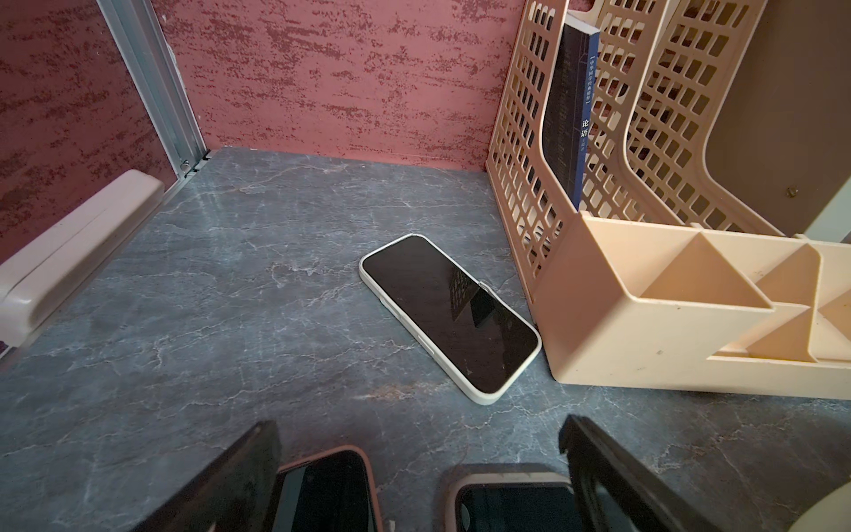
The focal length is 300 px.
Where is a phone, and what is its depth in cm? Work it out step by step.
Pixel: (471, 331)
Edges: (384, 245), (516, 377)
Apparent size = √((516 - 384)² + (377 - 245)²) = 187 px
Actual size ≈ 15.1 cm
Depth = focal length · actual size / apparent size = 300 · 15.1 / 187 = 24.2 cm
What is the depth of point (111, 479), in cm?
15.0
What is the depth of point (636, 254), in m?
0.206
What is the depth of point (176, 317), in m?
0.216
